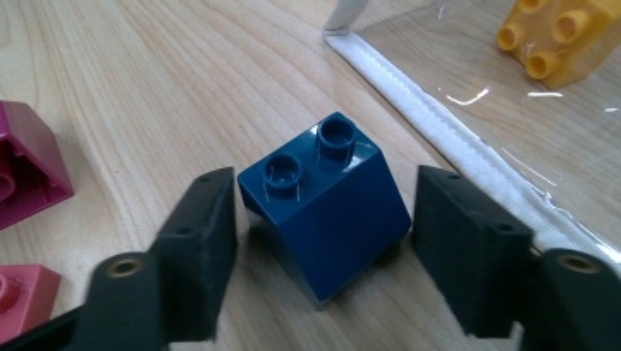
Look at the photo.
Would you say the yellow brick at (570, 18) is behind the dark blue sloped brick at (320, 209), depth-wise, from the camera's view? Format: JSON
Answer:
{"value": true}
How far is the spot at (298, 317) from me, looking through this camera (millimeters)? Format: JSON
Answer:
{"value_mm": 98}
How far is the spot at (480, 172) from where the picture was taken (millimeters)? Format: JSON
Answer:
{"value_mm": 115}
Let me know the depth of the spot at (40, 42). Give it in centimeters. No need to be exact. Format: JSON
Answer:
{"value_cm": 15}
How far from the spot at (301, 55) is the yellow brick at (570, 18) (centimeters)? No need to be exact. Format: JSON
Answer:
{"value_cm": 9}
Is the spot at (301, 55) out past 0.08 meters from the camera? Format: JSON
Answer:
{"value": true}
